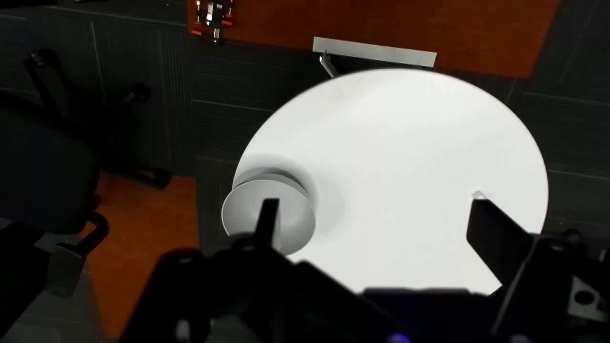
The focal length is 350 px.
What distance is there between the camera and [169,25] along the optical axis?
48.29 inches

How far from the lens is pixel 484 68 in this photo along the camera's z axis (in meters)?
1.18

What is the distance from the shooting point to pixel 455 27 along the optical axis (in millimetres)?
1118

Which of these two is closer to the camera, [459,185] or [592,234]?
[459,185]

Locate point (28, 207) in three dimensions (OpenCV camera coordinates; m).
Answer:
(-0.886, 0.110, 1.112)

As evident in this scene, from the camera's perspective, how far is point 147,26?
1233mm

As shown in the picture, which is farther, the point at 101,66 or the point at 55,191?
the point at 101,66

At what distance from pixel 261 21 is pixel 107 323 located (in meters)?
1.88

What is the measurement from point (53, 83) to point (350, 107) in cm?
133.6

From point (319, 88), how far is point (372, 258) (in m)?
0.38

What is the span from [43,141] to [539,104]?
160.7 cm

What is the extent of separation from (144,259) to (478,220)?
1.87m

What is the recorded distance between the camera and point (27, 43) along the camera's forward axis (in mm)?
1287

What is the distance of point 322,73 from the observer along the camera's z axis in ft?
4.14

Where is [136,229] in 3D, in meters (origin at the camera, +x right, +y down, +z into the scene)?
(-0.809, 0.267, 1.652)

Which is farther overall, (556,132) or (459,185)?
(556,132)

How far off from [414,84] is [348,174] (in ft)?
0.63

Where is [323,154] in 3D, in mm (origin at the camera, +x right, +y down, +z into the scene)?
(29, -33, 623)

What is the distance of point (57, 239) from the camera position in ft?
5.70

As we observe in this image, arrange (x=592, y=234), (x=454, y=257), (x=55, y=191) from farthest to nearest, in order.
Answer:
(x=592, y=234) > (x=55, y=191) > (x=454, y=257)

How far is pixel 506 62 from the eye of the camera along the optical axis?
3.800 ft

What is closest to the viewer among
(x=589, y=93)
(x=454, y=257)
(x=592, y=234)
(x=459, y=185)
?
(x=459, y=185)

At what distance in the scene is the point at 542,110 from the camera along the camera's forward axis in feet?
4.14
